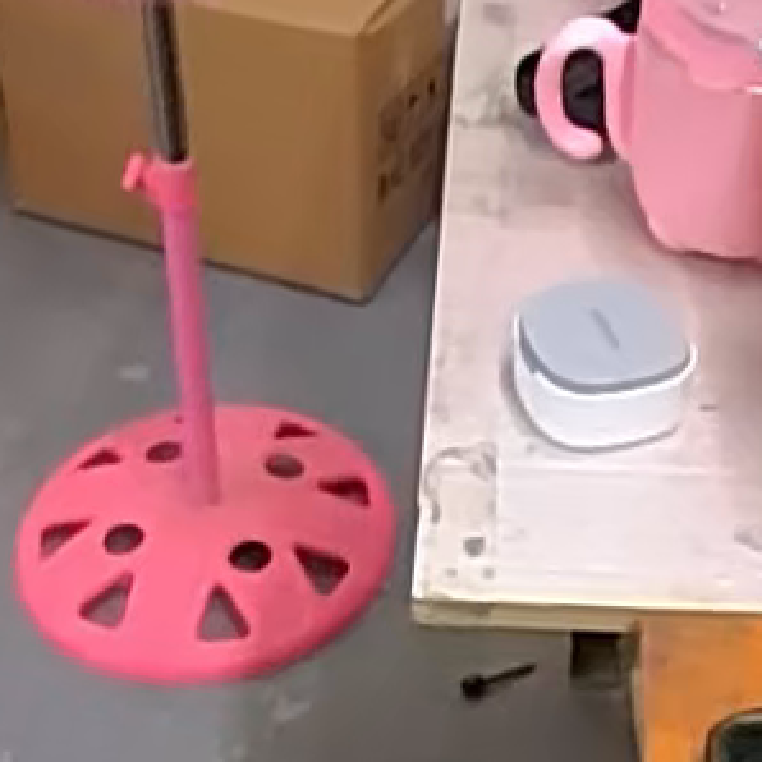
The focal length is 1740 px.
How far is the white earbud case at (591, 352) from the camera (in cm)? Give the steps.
Opposite edges: (510, 363), (695, 363)
Actual size ≈ 5.9 cm
Apparent size = 695 - 510 = 185 px
Distance = focal length × actual size / apparent size = 1740 × 5.9 / 185 = 55.5 cm
